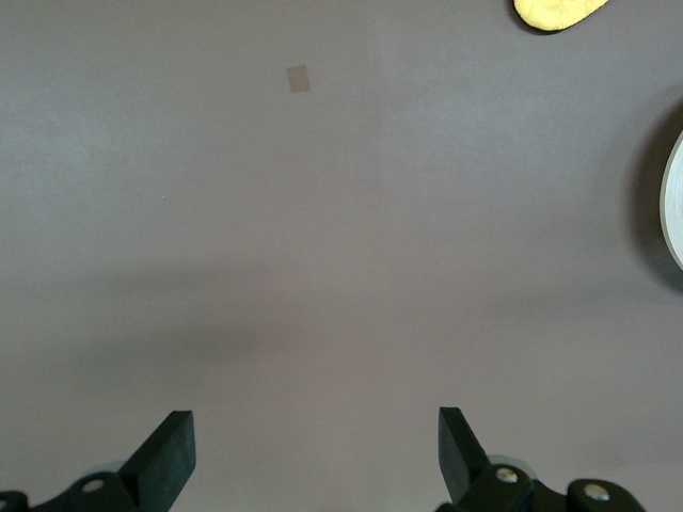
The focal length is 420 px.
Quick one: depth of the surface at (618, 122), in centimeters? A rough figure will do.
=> 52 cm
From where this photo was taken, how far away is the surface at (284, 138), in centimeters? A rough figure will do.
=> 51 cm
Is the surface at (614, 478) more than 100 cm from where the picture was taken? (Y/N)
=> N
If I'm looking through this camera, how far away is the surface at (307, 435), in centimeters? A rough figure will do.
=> 59 cm
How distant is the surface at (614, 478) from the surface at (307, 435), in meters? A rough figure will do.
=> 0.47 m
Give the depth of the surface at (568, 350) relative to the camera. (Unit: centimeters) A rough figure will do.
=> 58 cm
